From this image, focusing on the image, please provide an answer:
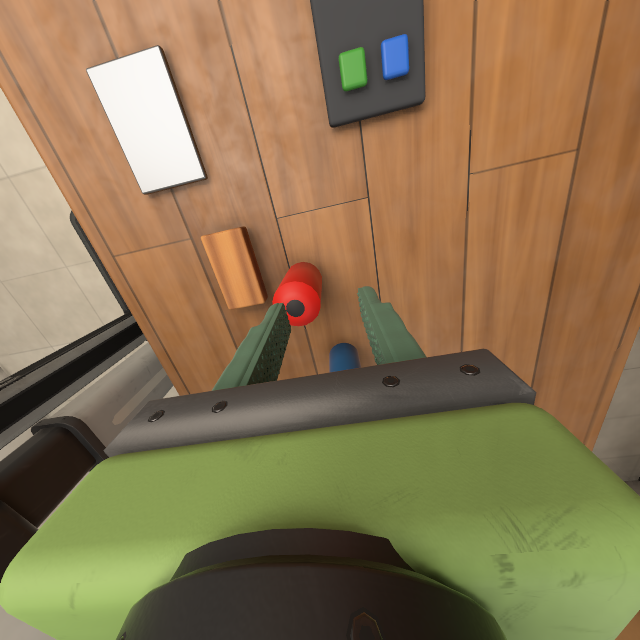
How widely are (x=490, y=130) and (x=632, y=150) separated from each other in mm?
194

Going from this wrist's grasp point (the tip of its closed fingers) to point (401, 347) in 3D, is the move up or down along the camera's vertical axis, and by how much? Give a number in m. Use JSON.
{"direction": "down", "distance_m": 0.019}

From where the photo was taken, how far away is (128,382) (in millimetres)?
513

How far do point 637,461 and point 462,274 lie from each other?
2665 millimetres

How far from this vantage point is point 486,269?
395mm

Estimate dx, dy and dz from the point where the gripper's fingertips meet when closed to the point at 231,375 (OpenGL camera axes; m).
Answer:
(-0.041, -0.032, 0.080)

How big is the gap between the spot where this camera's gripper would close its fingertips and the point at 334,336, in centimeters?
27.2

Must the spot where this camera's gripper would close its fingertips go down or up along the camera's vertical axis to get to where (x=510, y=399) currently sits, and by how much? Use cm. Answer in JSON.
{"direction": "down", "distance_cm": 2.6}

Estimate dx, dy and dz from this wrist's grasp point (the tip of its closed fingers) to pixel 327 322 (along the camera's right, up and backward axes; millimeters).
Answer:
(11, -12, -256)

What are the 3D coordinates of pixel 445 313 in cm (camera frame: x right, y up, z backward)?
(22.1, 1.1, -42.9)

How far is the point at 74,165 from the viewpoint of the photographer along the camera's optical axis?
0.346 metres

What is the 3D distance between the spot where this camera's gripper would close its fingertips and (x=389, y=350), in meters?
0.092

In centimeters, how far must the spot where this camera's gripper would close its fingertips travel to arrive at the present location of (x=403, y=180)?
27.4

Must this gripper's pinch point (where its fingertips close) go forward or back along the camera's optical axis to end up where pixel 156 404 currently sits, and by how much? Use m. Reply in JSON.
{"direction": "back", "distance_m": 0.106}

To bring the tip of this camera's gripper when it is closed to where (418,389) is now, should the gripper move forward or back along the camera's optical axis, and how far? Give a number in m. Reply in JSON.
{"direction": "back", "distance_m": 0.123}

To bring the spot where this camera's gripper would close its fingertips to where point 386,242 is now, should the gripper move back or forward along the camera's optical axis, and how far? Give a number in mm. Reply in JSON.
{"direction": "forward", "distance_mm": 195}

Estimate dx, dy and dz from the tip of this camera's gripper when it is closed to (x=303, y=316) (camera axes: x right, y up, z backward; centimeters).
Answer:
(-2.2, -0.4, -11.0)

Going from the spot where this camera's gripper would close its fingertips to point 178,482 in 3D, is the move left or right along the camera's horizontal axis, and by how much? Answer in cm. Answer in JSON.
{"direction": "left", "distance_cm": 3.2}

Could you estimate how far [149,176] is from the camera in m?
0.341

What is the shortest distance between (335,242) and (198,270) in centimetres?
23.2
